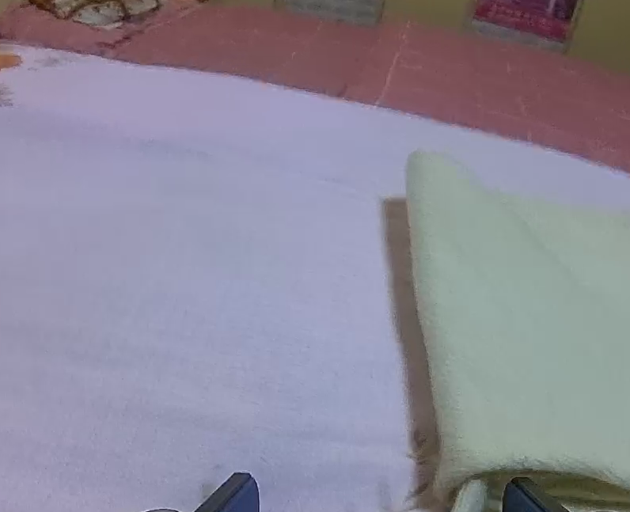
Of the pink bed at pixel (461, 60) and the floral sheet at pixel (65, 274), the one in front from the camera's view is the floral sheet.
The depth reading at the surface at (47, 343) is 16.7 cm.
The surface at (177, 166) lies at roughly 25.4 cm from the camera.
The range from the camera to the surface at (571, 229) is 25.7 cm.
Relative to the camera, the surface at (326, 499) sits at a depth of 13.8 cm.
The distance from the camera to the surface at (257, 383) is 16.5 cm.
